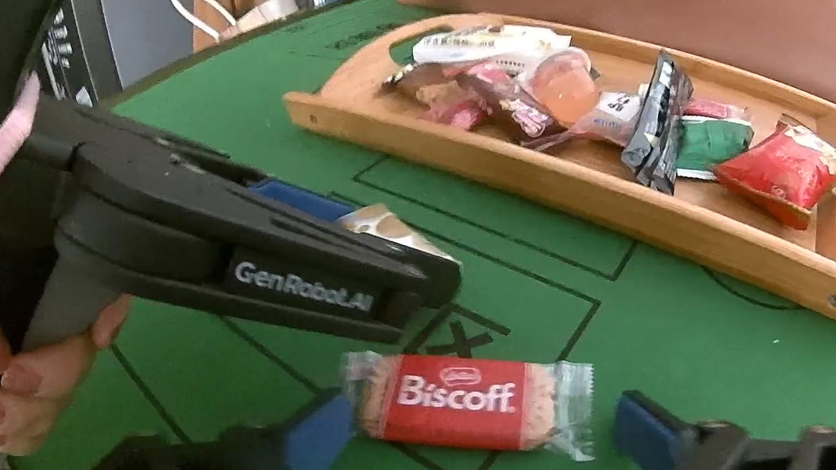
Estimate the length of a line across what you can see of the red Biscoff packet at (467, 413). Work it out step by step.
True size ≈ 2.8 cm
Edge pixels: (466, 447), (471, 359)
Apparent size = √((471 − 466)² + (447 − 359)²) = 88 px
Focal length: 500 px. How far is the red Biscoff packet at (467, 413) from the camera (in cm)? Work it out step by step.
Depth = focal length × true size ÷ apparent size = 500 × 2.8 ÷ 88 = 15.9 cm
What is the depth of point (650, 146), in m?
0.234
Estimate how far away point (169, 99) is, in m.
0.407
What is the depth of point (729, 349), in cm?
18.3
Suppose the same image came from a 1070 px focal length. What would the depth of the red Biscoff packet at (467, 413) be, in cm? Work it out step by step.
Depth = focal length × true size ÷ apparent size = 1070 × 2.8 ÷ 88 = 34.0 cm
